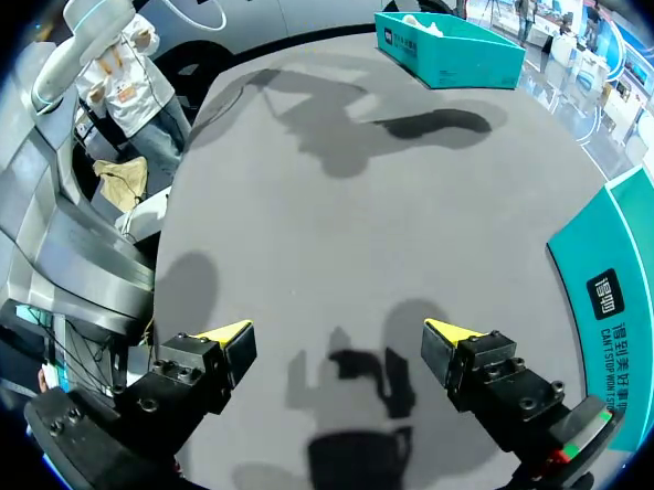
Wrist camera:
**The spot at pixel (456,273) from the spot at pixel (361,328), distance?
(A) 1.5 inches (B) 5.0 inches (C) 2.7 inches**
(B) 5.0 inches

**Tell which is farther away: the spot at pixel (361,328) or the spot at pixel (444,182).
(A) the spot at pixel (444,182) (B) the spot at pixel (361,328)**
(A) the spot at pixel (444,182)

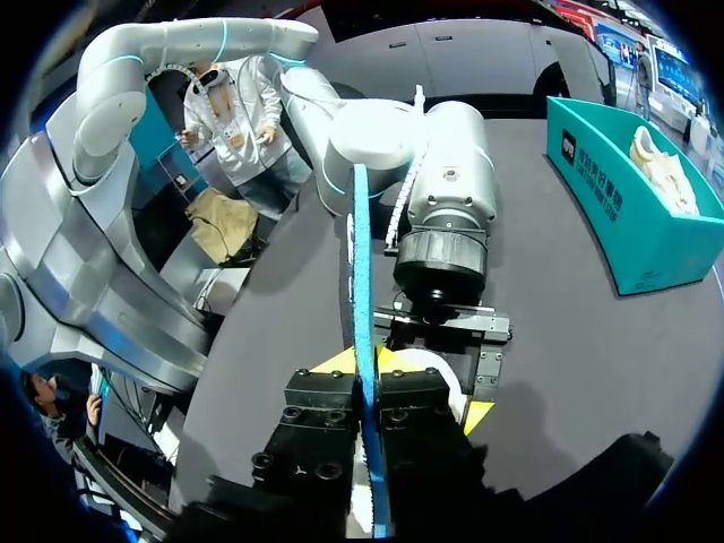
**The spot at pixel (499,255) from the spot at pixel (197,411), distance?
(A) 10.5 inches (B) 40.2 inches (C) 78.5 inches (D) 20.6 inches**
(D) 20.6 inches

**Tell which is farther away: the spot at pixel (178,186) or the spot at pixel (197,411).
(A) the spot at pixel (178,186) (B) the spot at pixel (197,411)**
(A) the spot at pixel (178,186)

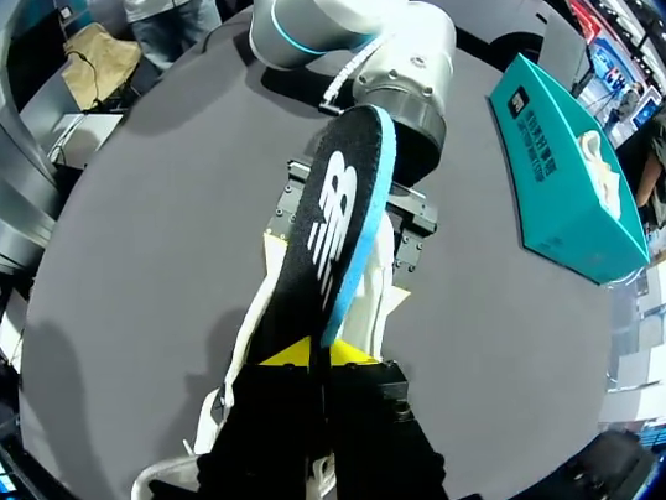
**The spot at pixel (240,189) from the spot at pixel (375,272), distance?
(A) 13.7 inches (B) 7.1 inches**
(B) 7.1 inches

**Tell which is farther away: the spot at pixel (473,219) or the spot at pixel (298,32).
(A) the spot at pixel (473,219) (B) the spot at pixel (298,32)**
(A) the spot at pixel (473,219)

